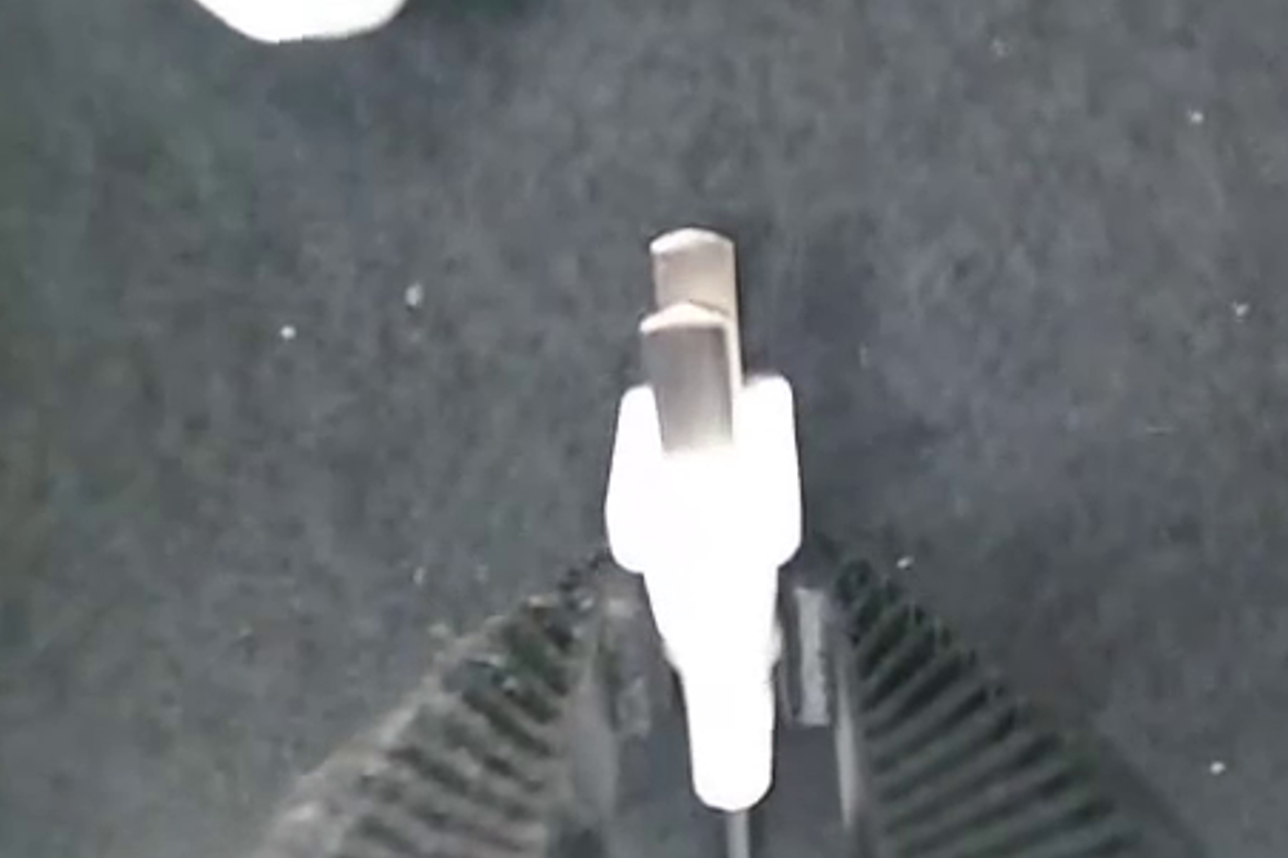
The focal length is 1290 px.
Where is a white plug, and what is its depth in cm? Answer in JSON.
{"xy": [702, 503], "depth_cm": 10.5}
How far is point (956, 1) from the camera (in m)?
0.101
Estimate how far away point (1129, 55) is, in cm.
10.3
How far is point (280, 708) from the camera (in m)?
0.122
